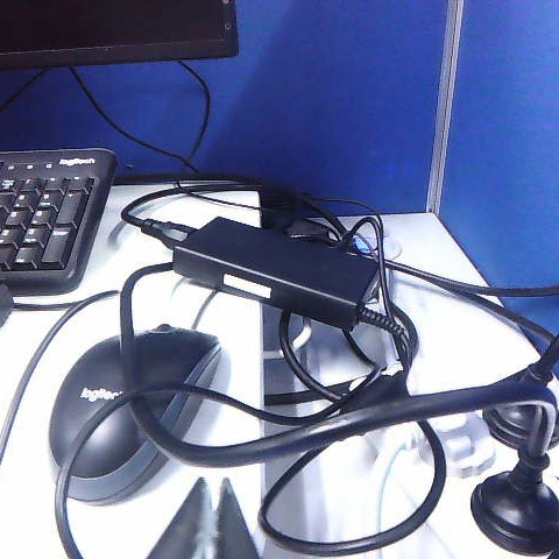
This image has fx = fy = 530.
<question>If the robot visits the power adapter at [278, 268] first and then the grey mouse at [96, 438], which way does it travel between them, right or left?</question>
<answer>Left</answer>
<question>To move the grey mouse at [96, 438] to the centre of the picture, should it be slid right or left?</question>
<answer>Right</answer>
